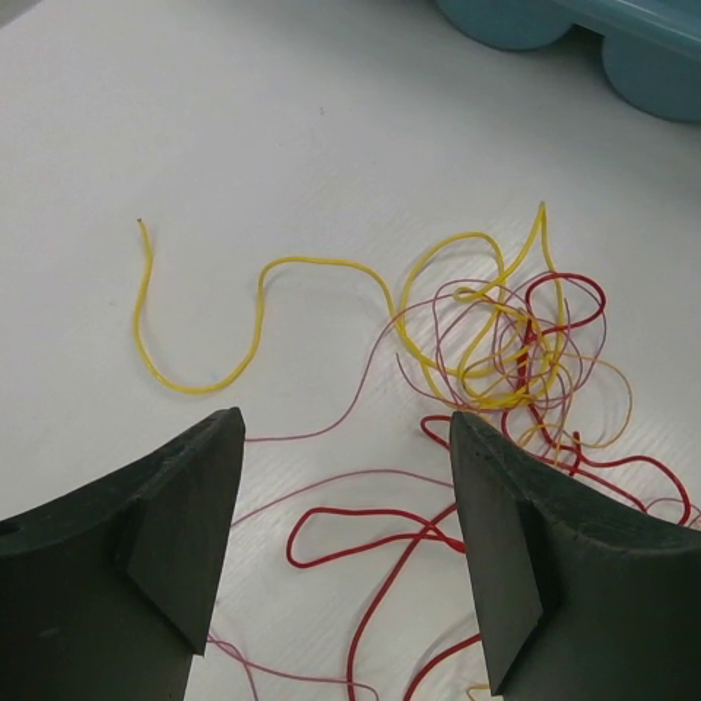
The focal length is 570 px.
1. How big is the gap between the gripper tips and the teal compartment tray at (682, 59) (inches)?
12 inches, roughly.
